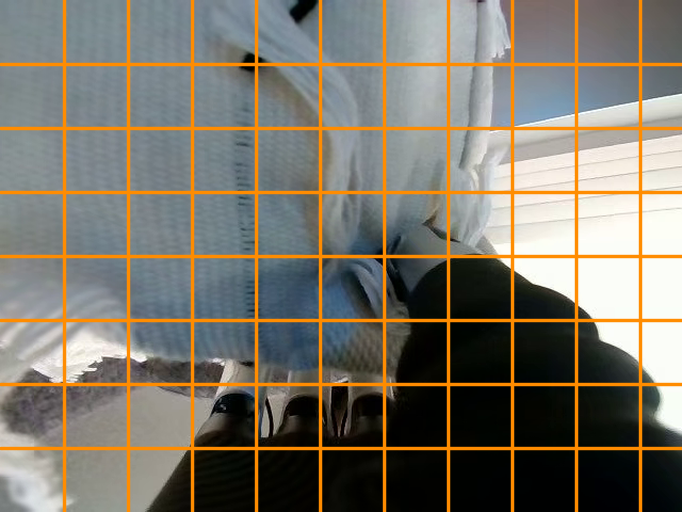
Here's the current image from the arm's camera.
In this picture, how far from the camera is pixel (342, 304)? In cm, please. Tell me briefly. About 9.1 cm from the camera.
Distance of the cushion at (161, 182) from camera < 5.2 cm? No
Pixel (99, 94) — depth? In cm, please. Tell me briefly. Roughly 6.8 cm.
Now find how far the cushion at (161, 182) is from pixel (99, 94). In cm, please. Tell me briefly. I'd say 2.0 cm.
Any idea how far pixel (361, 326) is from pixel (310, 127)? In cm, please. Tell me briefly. Estimated: 5.3 cm.
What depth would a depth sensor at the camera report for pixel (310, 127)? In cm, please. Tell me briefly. The camera is 7.5 cm from pixel (310, 127).
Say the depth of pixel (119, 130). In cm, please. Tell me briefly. Around 7.0 cm.
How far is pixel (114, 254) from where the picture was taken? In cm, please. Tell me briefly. That's 7.7 cm.
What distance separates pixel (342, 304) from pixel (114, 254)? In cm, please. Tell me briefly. roughly 5.7 cm
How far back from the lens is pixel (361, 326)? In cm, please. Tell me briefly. Pixel (361, 326) sits about 9.1 cm away.
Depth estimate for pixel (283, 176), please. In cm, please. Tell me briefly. Pixel (283, 176) sits about 7.8 cm away.
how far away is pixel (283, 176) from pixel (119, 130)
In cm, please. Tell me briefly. Roughly 3.5 cm.
